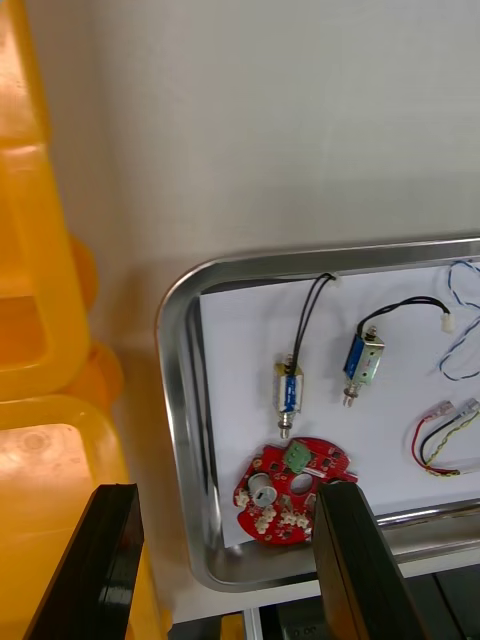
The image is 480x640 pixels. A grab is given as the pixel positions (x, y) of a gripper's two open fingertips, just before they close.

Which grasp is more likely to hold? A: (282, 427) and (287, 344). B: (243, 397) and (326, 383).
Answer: B

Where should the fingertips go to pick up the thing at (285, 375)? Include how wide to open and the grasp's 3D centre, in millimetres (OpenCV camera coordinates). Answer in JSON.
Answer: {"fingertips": [[256, 392], [313, 387]], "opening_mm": 38, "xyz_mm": [35, 51, 252]}

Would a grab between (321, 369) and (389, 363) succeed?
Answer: Yes

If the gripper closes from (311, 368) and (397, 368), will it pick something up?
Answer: Yes

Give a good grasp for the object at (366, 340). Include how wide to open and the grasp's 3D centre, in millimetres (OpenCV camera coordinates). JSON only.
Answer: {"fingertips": [[328, 368], [378, 371]], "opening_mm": 36, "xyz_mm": [80, 38, 253]}

